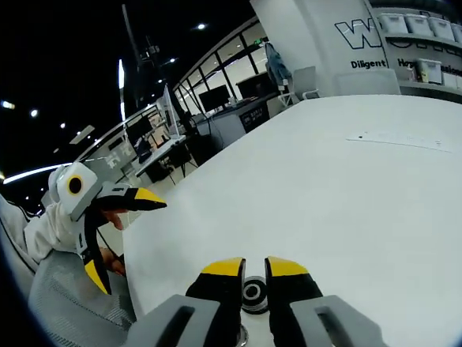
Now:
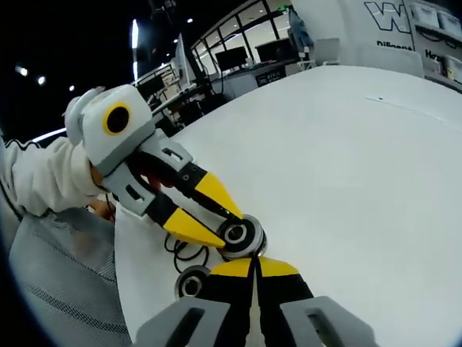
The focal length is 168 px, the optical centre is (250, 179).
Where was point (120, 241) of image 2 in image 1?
[138, 296]
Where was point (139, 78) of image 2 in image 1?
[127, 119]
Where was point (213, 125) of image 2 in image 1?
[208, 180]
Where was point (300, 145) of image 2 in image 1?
[291, 202]
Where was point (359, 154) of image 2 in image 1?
[343, 205]
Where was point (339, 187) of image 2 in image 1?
[327, 240]
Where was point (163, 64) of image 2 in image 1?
[149, 105]
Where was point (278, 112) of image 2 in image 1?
[268, 166]
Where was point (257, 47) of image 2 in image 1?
[237, 84]
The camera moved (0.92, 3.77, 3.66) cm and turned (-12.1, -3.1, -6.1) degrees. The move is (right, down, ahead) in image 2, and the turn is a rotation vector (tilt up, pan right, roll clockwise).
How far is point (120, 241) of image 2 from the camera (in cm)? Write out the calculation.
Same point in image 1: (138, 296)
Lens distortion: too large to triangulate
Depth by eye ~ 19.8 cm
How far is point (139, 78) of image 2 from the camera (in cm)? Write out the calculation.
Same point in image 1: (127, 119)
Lens distortion: too large to triangulate
Depth by eye ~ 384.2 cm
